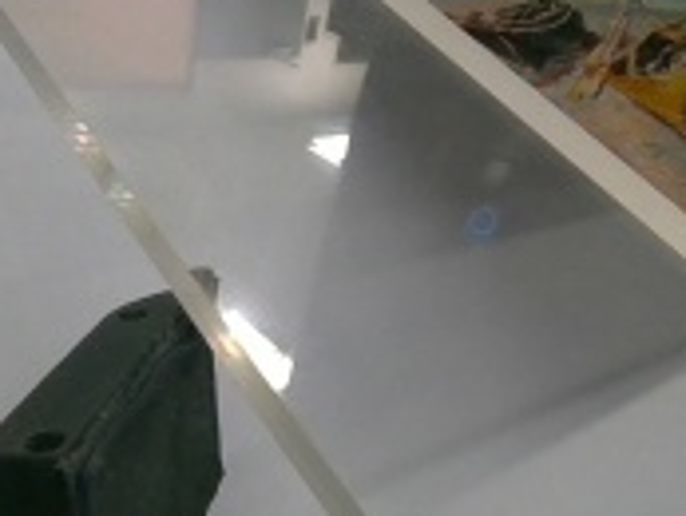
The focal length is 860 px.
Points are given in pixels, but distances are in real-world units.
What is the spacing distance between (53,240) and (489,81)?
8.6cm

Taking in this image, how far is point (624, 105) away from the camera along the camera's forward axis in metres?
0.186

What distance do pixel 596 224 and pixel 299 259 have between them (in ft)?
0.212

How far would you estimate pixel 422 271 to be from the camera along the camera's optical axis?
10.6 cm

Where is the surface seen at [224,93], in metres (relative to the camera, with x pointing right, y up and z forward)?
(-0.016, 0.022, 0.119)

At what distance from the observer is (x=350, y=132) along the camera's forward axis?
0.128 m

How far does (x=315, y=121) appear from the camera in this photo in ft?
0.411

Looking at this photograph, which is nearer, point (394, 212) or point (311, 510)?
point (394, 212)

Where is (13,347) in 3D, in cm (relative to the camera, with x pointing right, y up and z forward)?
(-4.9, -1.4, 13.3)

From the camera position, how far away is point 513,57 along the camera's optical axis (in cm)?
18.2

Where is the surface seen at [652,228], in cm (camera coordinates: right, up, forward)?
(5.5, 0.5, 14.9)

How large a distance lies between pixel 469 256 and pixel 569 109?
7.3 centimetres

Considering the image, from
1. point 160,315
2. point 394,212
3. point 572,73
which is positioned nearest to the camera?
point 160,315

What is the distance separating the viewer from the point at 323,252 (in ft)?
0.329

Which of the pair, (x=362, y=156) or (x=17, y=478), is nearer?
(x=17, y=478)

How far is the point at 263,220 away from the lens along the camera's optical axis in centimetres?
10.0

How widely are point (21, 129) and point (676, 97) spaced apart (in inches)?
5.59

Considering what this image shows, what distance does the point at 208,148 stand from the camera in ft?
0.343

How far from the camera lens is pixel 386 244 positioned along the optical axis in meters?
0.107

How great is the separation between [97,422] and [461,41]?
5.17 inches

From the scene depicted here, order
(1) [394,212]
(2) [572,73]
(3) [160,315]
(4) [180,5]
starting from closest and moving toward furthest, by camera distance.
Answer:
1. (3) [160,315]
2. (1) [394,212]
3. (4) [180,5]
4. (2) [572,73]

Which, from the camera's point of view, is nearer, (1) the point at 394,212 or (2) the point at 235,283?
(2) the point at 235,283

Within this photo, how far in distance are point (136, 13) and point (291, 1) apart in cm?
4.2
